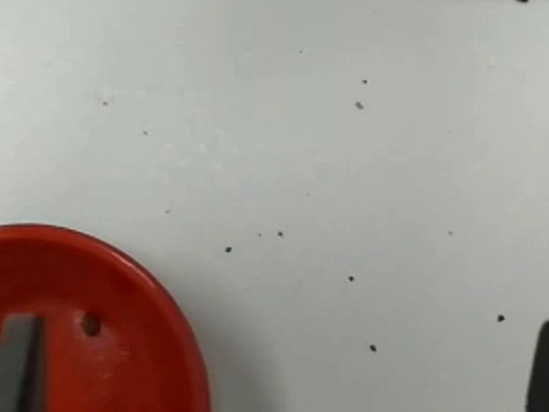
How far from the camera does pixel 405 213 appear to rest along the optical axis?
1.445 ft

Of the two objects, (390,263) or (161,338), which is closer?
(161,338)

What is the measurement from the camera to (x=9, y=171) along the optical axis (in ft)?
1.436

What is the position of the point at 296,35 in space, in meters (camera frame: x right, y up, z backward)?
(0.009, 0.082, -0.440)

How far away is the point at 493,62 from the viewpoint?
1.450 ft

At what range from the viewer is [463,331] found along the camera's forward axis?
440 millimetres

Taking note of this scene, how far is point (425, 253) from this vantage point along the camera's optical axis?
0.440 m

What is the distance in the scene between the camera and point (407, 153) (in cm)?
44.1

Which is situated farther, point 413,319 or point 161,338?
point 413,319

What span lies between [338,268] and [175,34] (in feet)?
0.457

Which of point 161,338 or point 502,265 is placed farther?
point 502,265

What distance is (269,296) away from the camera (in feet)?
1.440

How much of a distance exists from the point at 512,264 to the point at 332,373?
0.097 meters

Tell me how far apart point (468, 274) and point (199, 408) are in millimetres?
145

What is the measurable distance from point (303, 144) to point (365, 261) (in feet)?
0.208

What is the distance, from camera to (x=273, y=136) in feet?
1.443

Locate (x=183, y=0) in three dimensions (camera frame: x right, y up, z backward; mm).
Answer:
(-45, 101, -440)

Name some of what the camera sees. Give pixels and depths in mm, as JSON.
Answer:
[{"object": "bowl", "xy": [143, 383], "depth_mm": 436}]
